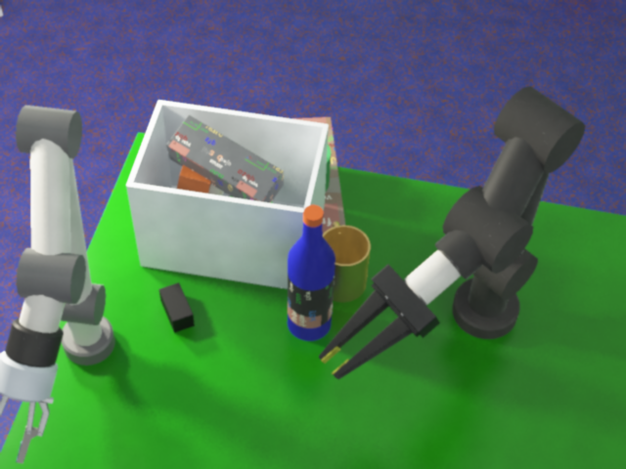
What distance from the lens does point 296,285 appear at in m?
1.690

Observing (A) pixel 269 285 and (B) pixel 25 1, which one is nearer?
(A) pixel 269 285

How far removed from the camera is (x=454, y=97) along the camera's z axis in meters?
3.474

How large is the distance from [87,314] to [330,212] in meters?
0.527

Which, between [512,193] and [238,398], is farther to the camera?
[238,398]

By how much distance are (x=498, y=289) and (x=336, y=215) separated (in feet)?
1.303

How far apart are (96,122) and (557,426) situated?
6.845 ft

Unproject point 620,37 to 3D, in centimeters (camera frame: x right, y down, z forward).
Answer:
(107.0, -68.6, 367.5)

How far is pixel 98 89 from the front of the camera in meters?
3.459

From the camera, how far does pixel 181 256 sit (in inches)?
72.70

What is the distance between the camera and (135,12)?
12.135ft

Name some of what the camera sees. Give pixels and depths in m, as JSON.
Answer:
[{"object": "bottle", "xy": [310, 279], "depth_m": 1.664}]

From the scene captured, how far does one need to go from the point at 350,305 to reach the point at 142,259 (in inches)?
14.88

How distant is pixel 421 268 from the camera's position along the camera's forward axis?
1487 millimetres

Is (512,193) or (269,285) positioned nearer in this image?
(512,193)

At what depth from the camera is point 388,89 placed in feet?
11.450

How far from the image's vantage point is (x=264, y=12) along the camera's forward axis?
371.5cm

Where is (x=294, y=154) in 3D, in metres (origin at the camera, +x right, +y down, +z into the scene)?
(-0.032, -0.142, 1.878)
